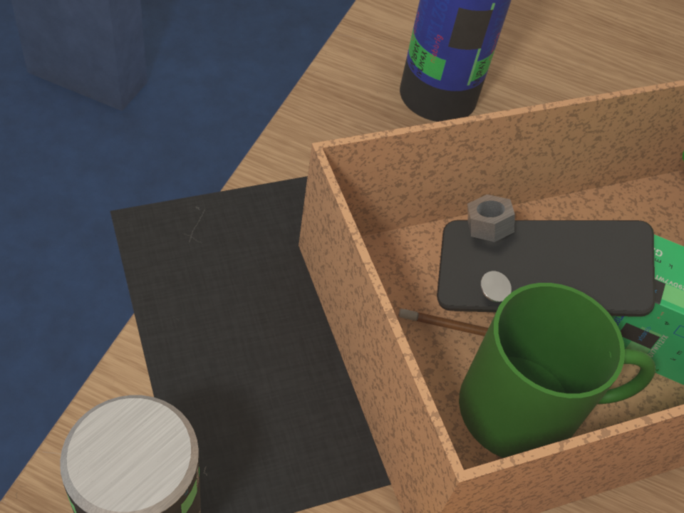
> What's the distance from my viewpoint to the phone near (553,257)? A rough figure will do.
about 63 cm
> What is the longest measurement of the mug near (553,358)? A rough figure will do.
about 13 cm
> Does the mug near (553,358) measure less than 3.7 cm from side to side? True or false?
false
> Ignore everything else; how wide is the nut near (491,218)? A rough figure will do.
about 3 cm
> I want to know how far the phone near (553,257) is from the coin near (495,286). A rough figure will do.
about 5 cm
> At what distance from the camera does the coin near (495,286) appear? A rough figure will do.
about 62 cm
